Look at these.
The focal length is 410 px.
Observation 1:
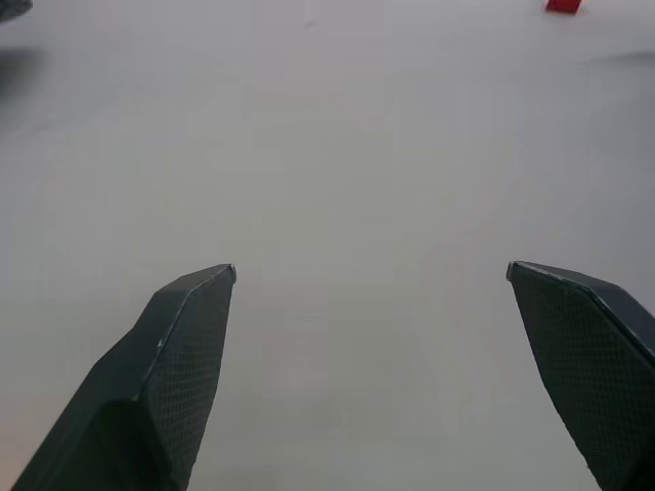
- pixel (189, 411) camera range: 7 centimeters
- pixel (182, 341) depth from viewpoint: 7 centimeters
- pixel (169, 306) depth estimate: 7 centimeters
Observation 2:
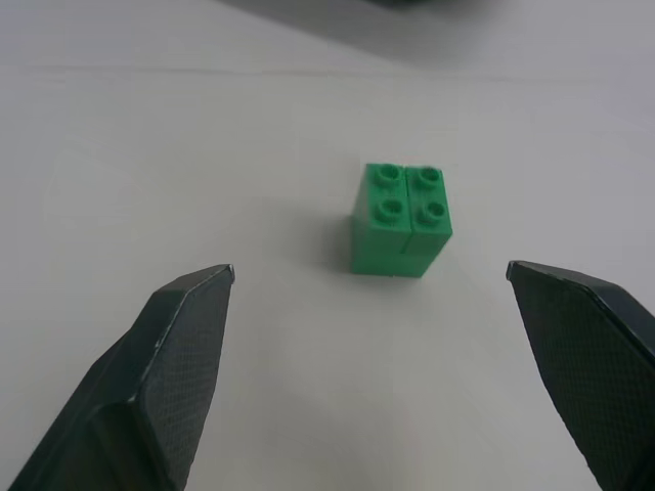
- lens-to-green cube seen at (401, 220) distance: 14 centimeters
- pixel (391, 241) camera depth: 15 centimeters
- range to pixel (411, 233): 14 centimeters
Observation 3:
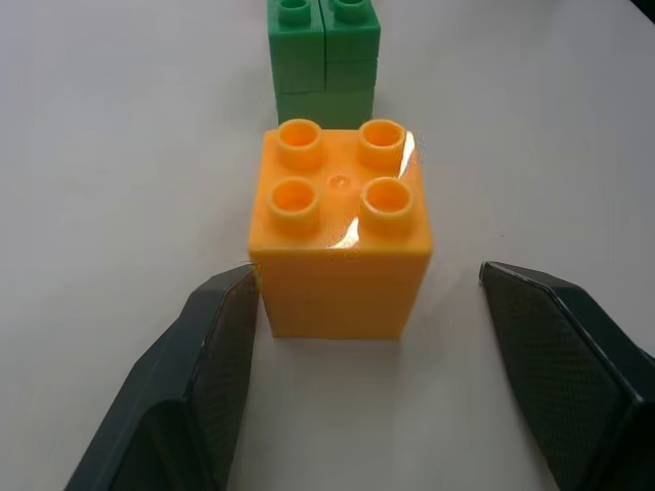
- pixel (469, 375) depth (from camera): 9 centimeters
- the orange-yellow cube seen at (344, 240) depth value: 7 centimeters
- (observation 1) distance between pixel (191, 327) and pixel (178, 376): 1 centimeter
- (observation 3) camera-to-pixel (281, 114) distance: 13 centimeters
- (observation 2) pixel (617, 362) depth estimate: 6 centimeters
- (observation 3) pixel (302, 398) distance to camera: 9 centimeters
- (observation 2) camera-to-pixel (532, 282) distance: 9 centimeters
